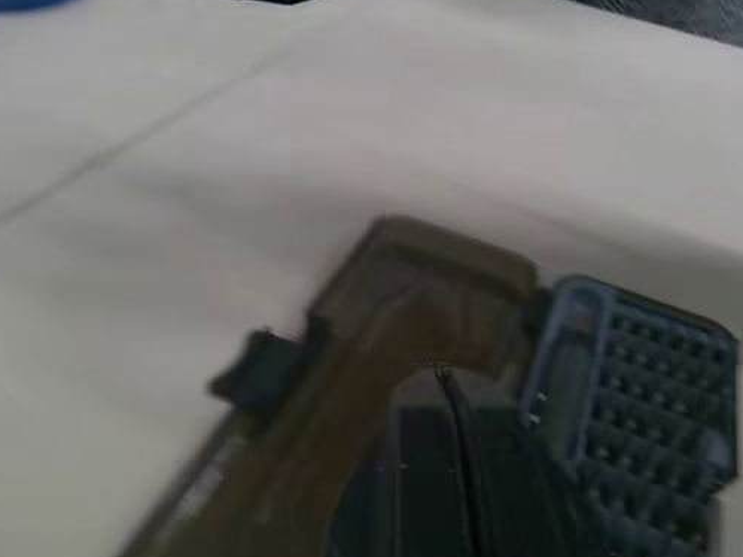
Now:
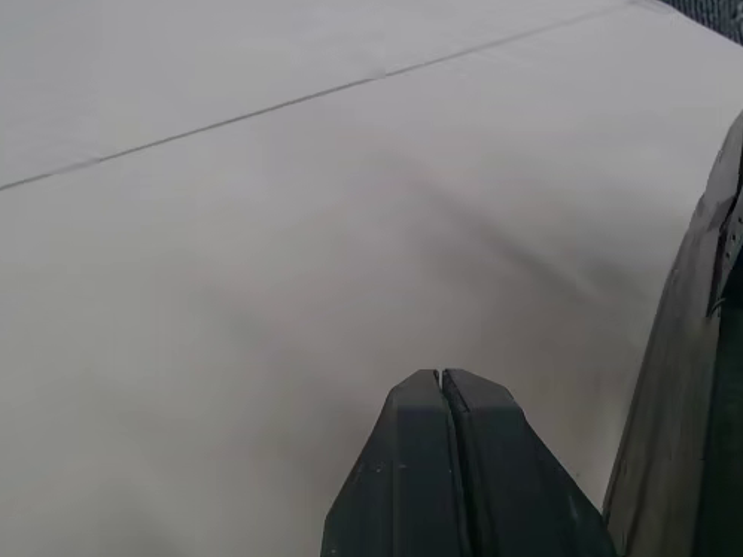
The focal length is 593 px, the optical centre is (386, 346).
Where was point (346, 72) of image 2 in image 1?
[113, 145]
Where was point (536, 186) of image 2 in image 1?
[317, 213]
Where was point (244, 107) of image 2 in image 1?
[0, 221]
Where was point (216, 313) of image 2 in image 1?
out of view
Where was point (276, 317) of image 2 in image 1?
[31, 451]
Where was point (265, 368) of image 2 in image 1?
[20, 511]
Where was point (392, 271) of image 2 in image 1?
[157, 360]
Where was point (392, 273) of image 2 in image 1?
[157, 361]
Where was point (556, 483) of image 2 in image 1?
on the gripper
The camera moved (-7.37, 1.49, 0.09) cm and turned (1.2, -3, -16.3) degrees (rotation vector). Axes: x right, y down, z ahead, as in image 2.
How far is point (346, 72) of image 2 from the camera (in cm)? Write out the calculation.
Match in image 1: (113, 145)
Lens distortion: small
Without the rotation = (113, 145) rotated by (-1.2, 3, 16.3) degrees = (215, 100)
Parallax in x = 215 - 346 = -131 px
Pixels from centre = 215 - 386 = -171 px
Depth = (focal length * move right - pixels from centre * move ahead) / parallax = (593 * (-7.37) - (-171) * 0.09) / (-131) = (-4370.41 - (-15.39)) / (-131) = -4355.02 / (-131) = 33.2 cm
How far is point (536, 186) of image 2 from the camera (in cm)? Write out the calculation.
Match in image 1: (317, 213)
Lens distortion: small
Without the rotation = (317, 213) rotated by (-1.2, 3, 16.3) degrees = (386, 217)
Parallax in x = 386 - 536 = -150 px
Pixels from centre = 386 - 386 = 0 px
Depth = (focal length * move right - pixels from centre * move ahead) / parallax = (593 * (-7.37) - 0 * 0.09) / (-150) = (-4370.41 - 0) / (-150) = -4370.41 / (-150) = 29.1 cm
